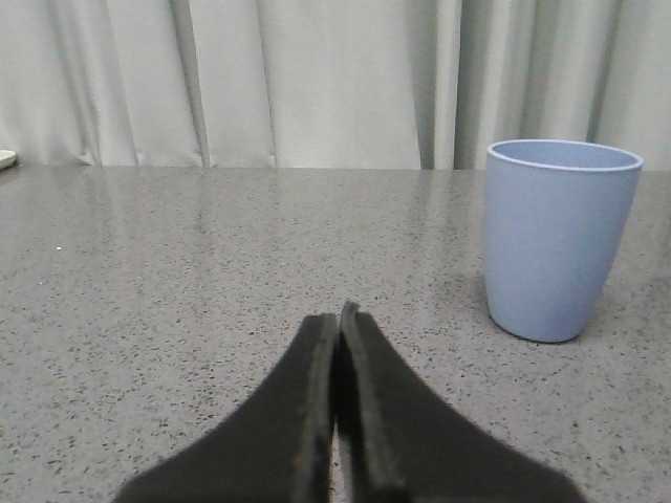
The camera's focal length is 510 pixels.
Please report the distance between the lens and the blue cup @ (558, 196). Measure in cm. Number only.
25.6
